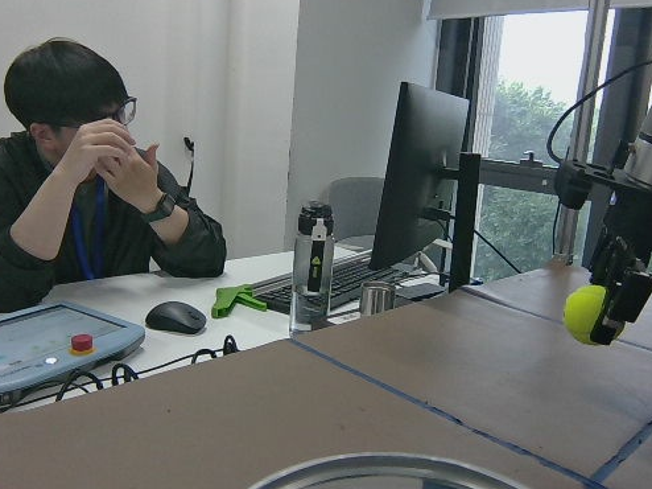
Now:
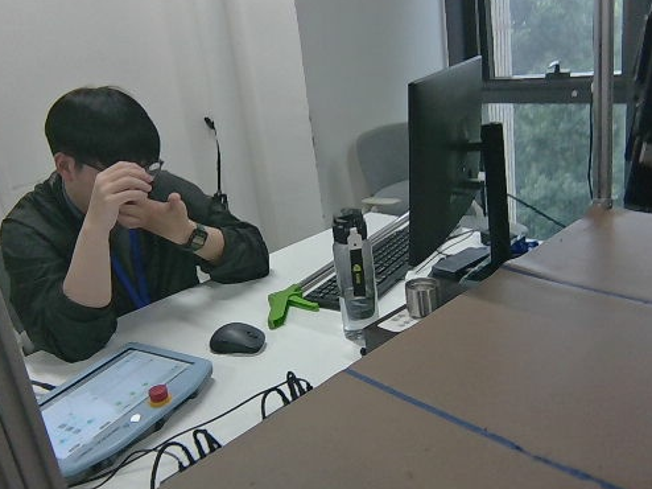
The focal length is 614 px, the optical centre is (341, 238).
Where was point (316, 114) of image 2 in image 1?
[296, 150]
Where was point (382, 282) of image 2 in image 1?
[336, 296]
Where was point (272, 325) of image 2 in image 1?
[216, 314]
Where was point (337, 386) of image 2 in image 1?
[276, 349]
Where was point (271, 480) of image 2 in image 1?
[190, 411]
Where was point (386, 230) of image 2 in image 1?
[347, 259]
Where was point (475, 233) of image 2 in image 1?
[434, 275]
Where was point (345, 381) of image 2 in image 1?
[286, 347]
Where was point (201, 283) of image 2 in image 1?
[151, 272]
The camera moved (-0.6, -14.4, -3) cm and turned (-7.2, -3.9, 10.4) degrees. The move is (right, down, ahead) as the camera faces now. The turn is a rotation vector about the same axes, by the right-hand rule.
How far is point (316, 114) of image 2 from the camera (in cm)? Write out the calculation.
Match in image 1: (296, 150)
Lens distortion: small
Corrected for the turn = (296, 150) rotated by (7.2, 3.9, -10.4) degrees = (315, 76)
Parallax in y = 76 - 114 = -38 px
Pixels from centre = 76 - 238 = -162 px
Depth = (focal length * move down - pixels from centre * move ahead) / parallax = (614 * (-14.4) - (-162) * (-3)) / (-38) = (-8841.6 - 486) / (-38) = -9327.6 / (-38) = 245.5 cm
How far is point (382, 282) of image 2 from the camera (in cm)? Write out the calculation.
Match in image 1: (336, 296)
Lens distortion: small
Corrected for the turn = (336, 296) rotated by (7.2, 3.9, -10.4) degrees = (381, 215)
Parallax in y = 215 - 282 = -67 px
Pixels from centre = 215 - 238 = -23 px
Depth = (focal length * move down - pixels from centre * move ahead) / parallax = (614 * (-14.4) - (-23) * (-3)) / (-67) = (-8841.6 - 69) / (-67) = -8910.6 / (-67) = 133.0 cm
